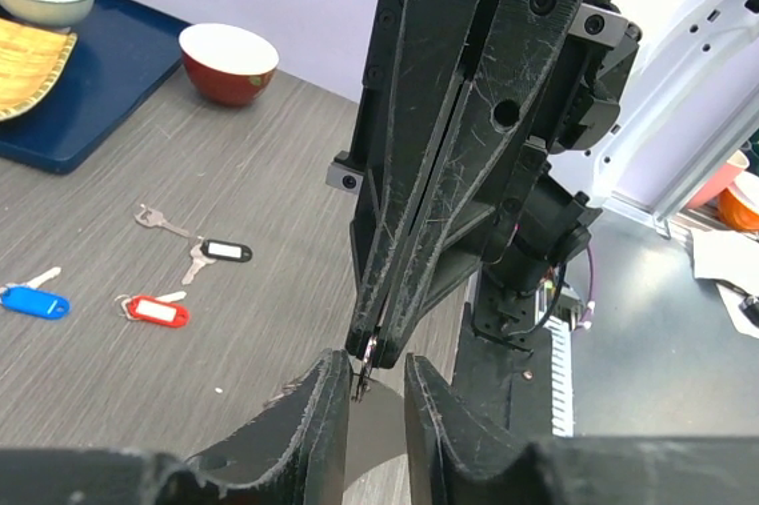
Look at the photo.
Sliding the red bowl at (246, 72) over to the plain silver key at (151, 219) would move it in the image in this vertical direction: down.
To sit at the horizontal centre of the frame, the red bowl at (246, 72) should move right.
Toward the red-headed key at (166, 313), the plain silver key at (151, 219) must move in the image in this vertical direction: down.
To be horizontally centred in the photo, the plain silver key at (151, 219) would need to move right.
